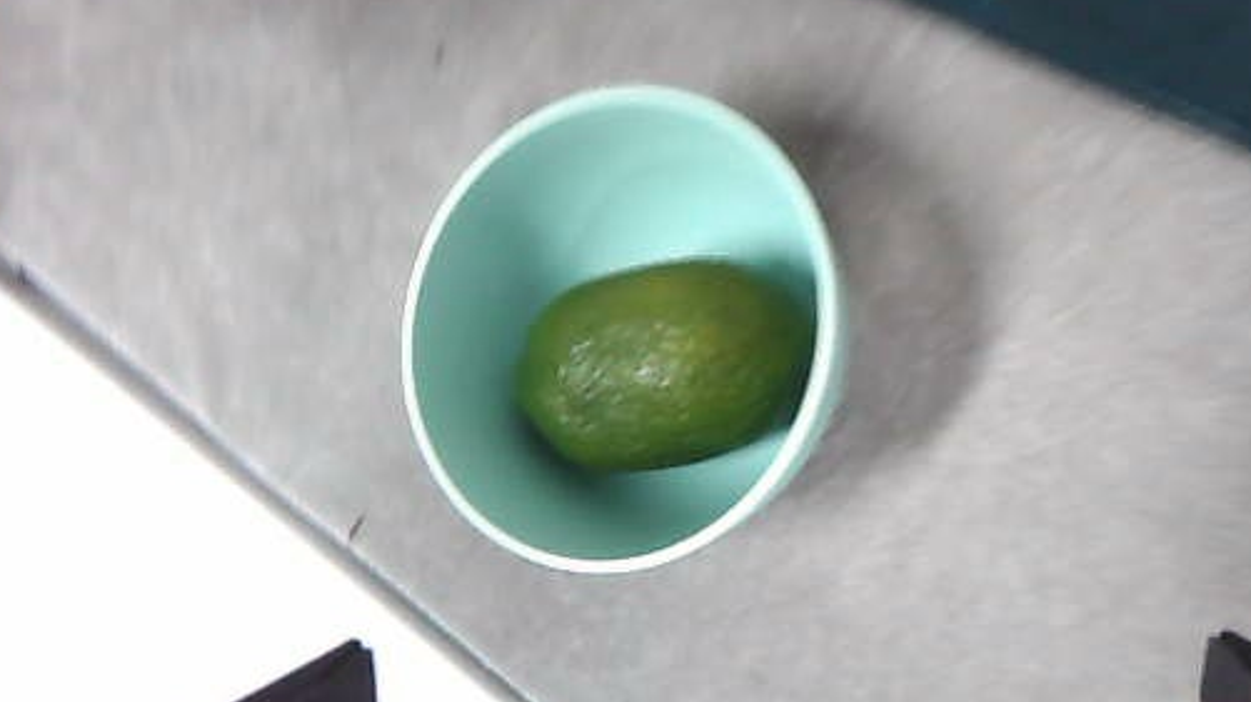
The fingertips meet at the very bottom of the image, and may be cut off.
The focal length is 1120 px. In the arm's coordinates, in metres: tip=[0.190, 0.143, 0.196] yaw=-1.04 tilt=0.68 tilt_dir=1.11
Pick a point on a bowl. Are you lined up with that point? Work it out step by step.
Bowl: at (528, 226)
Where the gripper would land, going straight down: (1069, 644)
Error right in the picture ~ -0.141 m
Error up in the picture ~ 0.114 m
Picture right, in the arm's axes = (cos(yaw), sin(yaw)) = (cos(-1.04), sin(-1.04)) = (0.506, -0.862)
Picture up, in the arm's axes = (-sin(yaw), cos(yaw)) = (0.862, 0.506)
Move = error right * picture right + error up * picture up = -0.141 * (0.506, -0.862) + 0.114 * (0.862, 0.506) = (0.027, 0.179) m
Target = tip + move = (0.190, 0.143) + (0.027, 0.179) = (0.217, 0.322) m
Distance to move = sqrt(0.027**2 + 0.179**2) = 0.181 m
Lined up (within 0.02 m)? 0.181 >= 0.02, so no
